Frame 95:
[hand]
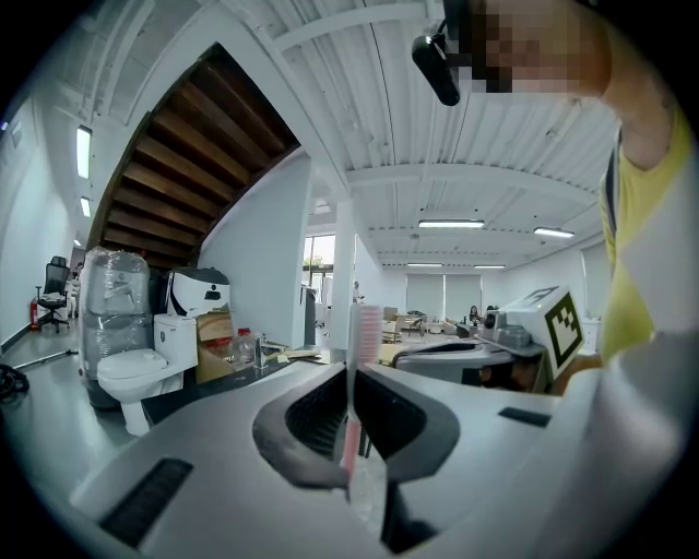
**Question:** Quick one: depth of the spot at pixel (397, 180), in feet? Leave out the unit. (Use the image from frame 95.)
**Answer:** 6

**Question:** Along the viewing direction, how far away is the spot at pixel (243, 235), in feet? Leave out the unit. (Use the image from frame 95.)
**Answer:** 5

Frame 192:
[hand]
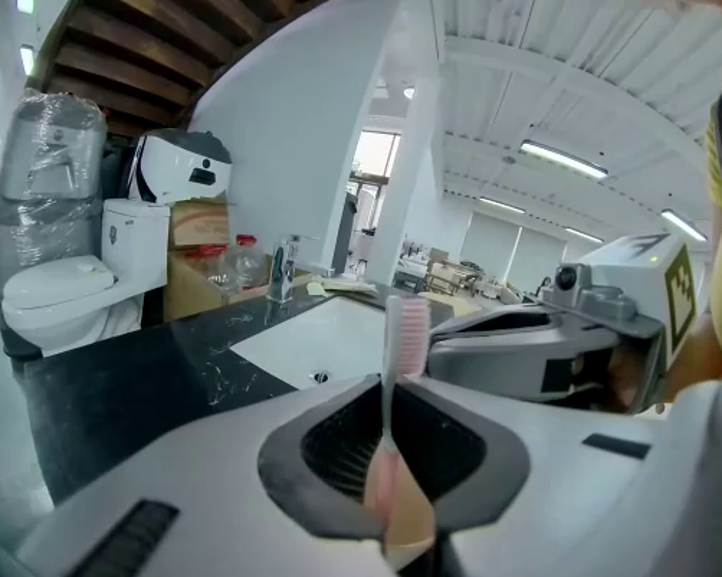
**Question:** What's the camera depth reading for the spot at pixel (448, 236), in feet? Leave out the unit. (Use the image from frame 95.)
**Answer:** 11

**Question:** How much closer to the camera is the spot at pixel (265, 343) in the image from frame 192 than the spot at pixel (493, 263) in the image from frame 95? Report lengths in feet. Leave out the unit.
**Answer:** 12

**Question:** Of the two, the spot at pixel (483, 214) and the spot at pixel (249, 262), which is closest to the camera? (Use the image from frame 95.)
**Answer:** spot at pixel (249, 262)

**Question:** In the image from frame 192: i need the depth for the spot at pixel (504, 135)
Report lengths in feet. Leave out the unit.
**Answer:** 7

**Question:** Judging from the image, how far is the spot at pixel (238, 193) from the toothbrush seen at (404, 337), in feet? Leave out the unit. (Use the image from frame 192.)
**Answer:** 5

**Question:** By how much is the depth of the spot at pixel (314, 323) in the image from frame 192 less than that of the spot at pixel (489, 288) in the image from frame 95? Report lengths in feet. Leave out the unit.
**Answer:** 13

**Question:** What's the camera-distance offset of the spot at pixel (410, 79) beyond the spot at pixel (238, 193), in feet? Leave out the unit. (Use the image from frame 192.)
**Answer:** 3

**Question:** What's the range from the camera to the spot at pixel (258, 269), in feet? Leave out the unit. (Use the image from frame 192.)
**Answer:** 4

